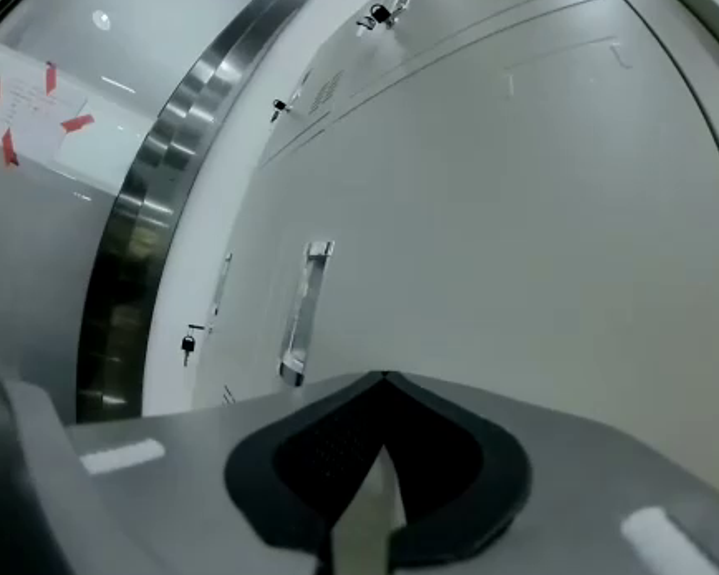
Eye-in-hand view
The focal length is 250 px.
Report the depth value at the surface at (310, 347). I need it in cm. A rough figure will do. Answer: 18 centimetres
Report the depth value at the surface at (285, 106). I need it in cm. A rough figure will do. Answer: 47 centimetres
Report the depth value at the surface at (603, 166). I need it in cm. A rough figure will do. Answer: 6 centimetres
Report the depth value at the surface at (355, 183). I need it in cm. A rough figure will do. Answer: 18 centimetres
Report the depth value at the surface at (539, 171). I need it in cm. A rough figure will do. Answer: 8 centimetres
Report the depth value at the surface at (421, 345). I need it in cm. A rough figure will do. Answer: 11 centimetres
